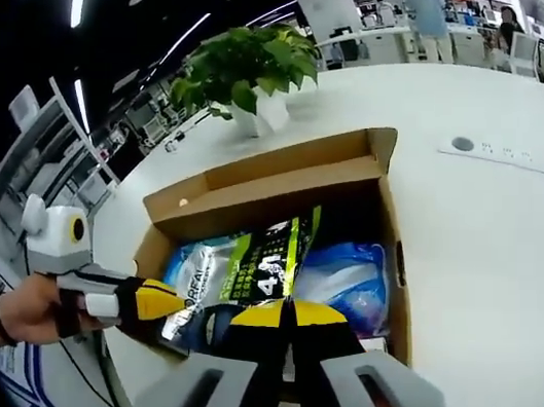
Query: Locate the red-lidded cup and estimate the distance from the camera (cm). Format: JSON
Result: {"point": null, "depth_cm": null}
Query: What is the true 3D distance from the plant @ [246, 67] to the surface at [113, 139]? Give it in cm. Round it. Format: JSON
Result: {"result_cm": 595}
